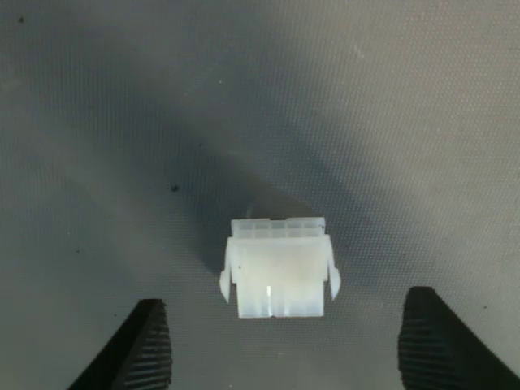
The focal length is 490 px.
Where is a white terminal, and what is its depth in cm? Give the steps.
Location: (279, 269)
Edges: (223, 268), (335, 266)
Size in pixels = √((335 - 223)² + (268 - 266)²) = 112 px
Real size ≈ 2.7 cm
Distance = focal length × real size / size in pixels = 490 × 2.7 / 112 = 11.8 cm
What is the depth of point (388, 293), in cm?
13.3
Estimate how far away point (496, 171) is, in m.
0.12
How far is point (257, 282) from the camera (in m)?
0.12
